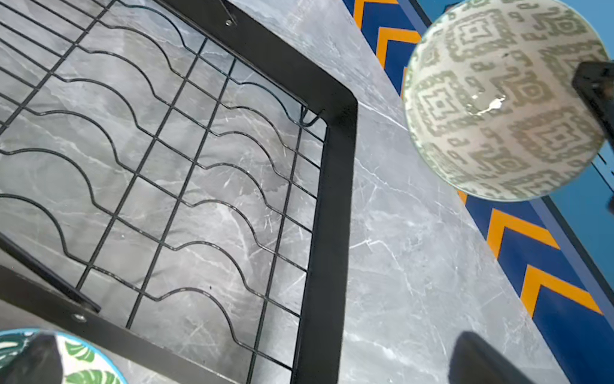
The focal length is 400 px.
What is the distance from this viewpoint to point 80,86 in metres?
0.303

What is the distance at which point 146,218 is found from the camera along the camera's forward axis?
302 millimetres

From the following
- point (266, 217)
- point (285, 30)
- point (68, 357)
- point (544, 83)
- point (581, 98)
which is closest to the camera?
point (68, 357)

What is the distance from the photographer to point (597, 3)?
511mm

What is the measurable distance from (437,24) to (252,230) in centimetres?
21.3

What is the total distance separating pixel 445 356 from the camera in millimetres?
457

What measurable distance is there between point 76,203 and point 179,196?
0.253 ft

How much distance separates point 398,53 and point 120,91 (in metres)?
0.509

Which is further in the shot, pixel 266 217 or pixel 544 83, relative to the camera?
pixel 266 217

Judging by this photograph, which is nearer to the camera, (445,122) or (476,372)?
(476,372)

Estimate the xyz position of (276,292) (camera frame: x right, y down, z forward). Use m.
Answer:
(-0.028, 0.077, 0.356)

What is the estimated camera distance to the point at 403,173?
55.1 centimetres

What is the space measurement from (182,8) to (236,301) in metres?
0.265

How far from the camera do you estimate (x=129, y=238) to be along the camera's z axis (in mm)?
289

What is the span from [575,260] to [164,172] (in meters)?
0.559

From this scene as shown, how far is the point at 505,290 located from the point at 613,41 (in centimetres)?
31.7

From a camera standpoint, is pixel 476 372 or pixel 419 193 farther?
pixel 419 193

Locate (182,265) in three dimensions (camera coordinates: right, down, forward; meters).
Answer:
(-0.097, 0.051, 0.309)

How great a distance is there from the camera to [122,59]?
335 millimetres

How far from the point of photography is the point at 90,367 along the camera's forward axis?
0.207 meters

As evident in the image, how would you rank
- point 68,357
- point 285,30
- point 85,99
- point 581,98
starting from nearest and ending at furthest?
point 68,357
point 581,98
point 85,99
point 285,30

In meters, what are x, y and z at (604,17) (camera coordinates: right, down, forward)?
(0.360, -0.203, 0.511)

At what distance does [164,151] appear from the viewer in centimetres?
33.1
